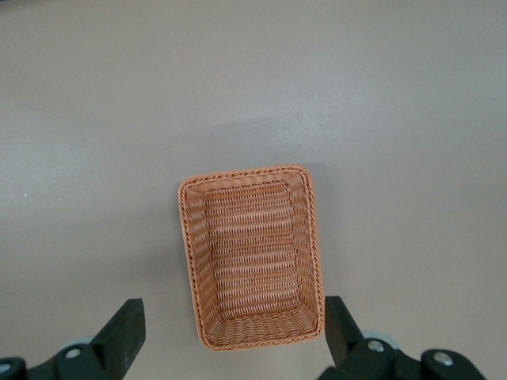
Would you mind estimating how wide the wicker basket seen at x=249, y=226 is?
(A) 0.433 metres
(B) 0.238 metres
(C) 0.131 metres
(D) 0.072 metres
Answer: (B)
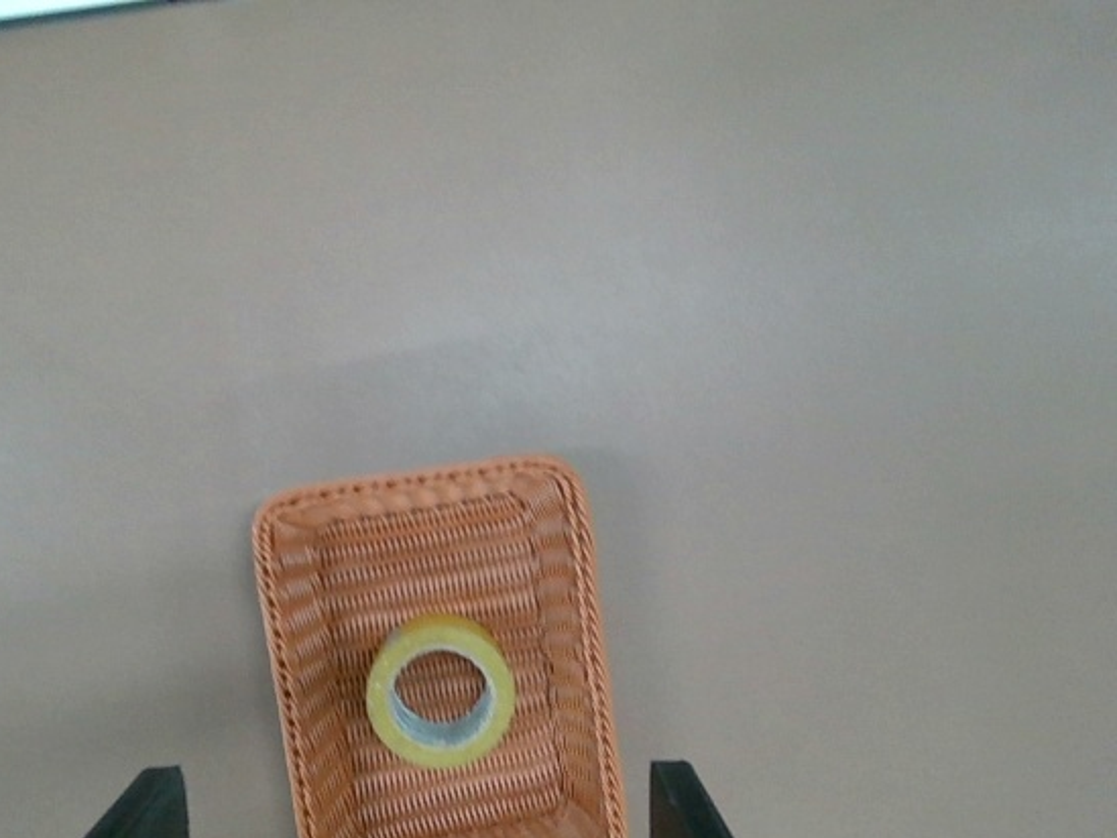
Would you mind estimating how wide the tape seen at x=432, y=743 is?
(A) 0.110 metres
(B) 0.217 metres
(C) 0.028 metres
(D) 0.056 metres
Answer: (A)
